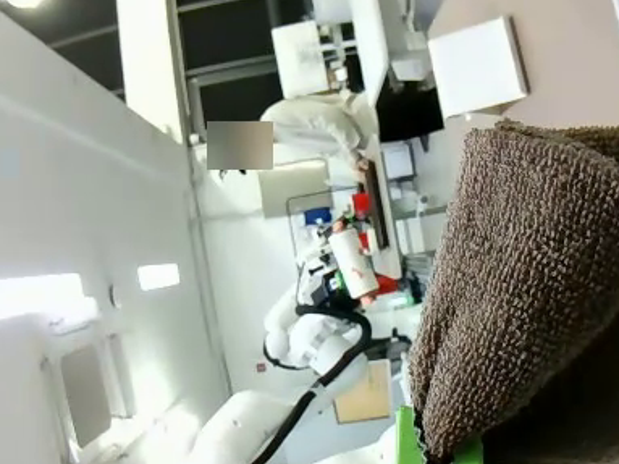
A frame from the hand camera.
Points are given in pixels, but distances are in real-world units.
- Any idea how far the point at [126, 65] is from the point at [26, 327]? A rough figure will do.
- 3.3 metres
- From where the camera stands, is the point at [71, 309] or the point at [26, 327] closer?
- the point at [26, 327]
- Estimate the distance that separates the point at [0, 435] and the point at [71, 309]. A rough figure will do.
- 1.0 metres
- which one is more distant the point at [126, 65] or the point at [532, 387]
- the point at [126, 65]
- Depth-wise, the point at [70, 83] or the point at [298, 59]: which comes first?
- the point at [70, 83]
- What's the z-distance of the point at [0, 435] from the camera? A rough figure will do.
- 2.1 metres
